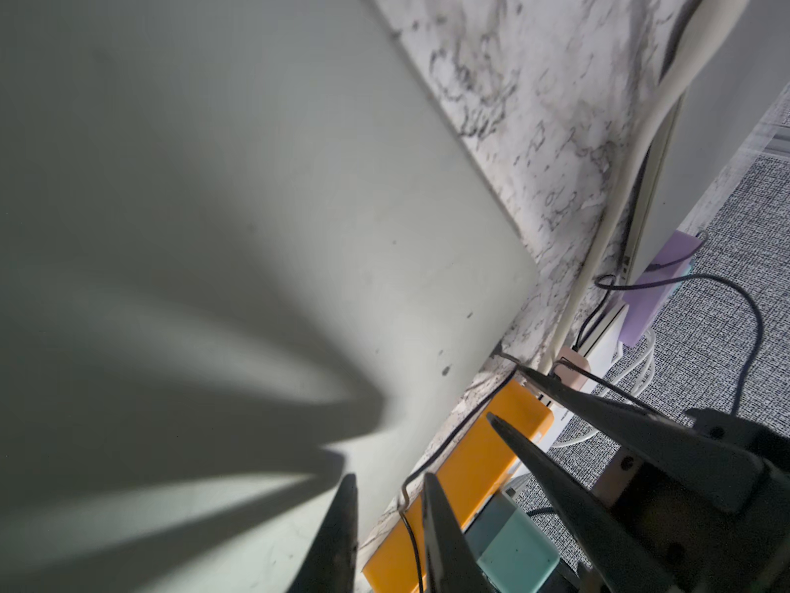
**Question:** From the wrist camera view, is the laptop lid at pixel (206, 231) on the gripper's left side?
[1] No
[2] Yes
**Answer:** 2

